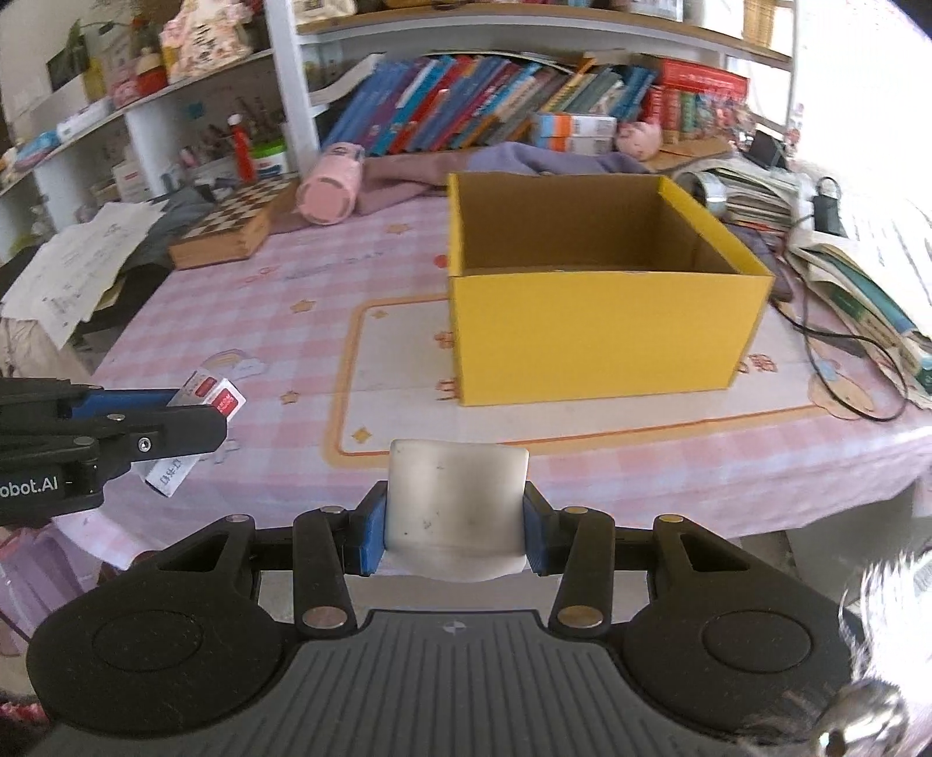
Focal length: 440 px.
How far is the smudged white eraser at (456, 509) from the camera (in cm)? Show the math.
Real size ≈ 4.4 cm
Opposite edges: (453, 581), (460, 442)
Apparent size = √((460 − 453)² + (581 − 442)²) = 139 px
Distance = focal length × real size / apparent size = 440 × 4.4 / 139 = 13.9 cm
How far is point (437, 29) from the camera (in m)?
0.701
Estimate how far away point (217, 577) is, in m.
0.061
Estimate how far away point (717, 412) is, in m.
0.319
